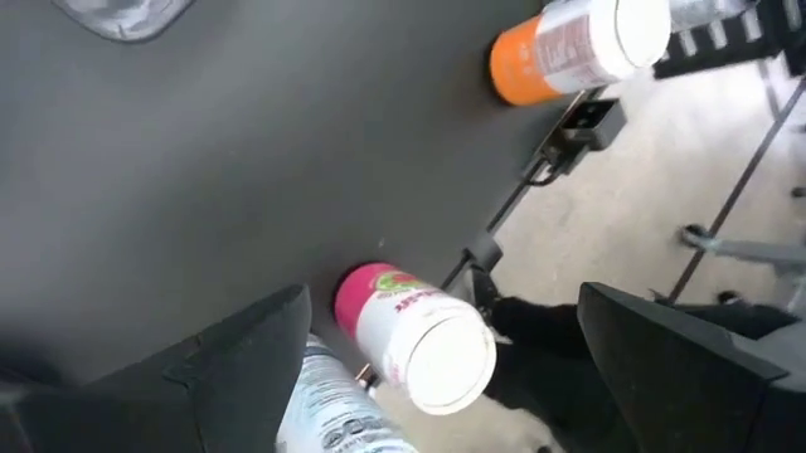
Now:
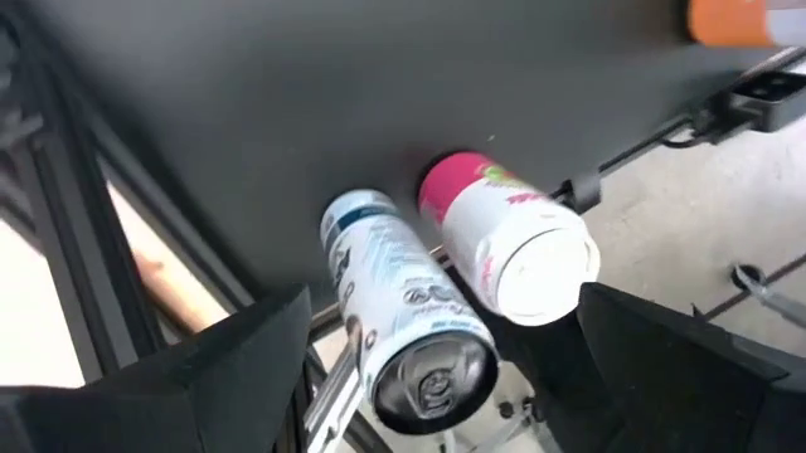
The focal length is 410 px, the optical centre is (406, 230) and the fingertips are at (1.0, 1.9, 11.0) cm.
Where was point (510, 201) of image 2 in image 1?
[398, 309]
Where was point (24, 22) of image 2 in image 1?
out of view
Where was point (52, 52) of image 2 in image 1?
out of view
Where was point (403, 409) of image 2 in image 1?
out of view
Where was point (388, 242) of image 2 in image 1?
[306, 387]
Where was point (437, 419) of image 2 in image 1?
out of view
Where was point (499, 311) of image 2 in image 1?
[420, 411]
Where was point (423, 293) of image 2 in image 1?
[338, 434]
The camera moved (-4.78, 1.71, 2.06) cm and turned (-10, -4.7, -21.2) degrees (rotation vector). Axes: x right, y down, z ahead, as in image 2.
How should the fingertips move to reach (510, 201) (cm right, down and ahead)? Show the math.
Match in image 1: (398, 309)
Lens distortion: small
With the camera's turn undone = (398, 309) rotated by (10, 4.7, 21.2) degrees = (416, 236)
Shift in x = 416 - 510 = -94 px
Pixels from centre = 416 - 406 = 10 px
Depth = (focal length × move right - pixels from centre × move ahead) / shift = (410 × (-4.78) - 10 × 2.06) / (-94) = (-1959.8 - 20.6) / (-94) = -1980.4 / (-94) = 21.1 cm
Right of the camera = (x - centre x) × depth / focal length = (510 - 406) × 21.1 / 410 = 5.4 cm
Down from the camera = (y - centre y) × depth / focal length = (201 - 230) × 21.1 / 410 = -1.5 cm
From the fingertips = (right, down, depth) - fingertips = (5.4, -1.5, 21.1) - (1.0, 1.9, 11.0) = (4.4, -3.4, 10.1) cm
Between the fingers? no
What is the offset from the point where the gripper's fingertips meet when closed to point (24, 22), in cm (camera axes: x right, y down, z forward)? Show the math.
Match in image 1: out of view, so can't triangulate
Estimated depth ≈ 20.0 cm
Right of the camera ≈ -18.8 cm
Down from the camera ≈ -10.3 cm
From the fingertips = (right, down, depth) - fingertips = (-18.8, -10.3, 20.0) - (1.0, 1.9, 11.0) = (-19.8, -12.2, 9.0) cm
Between the fingers? no
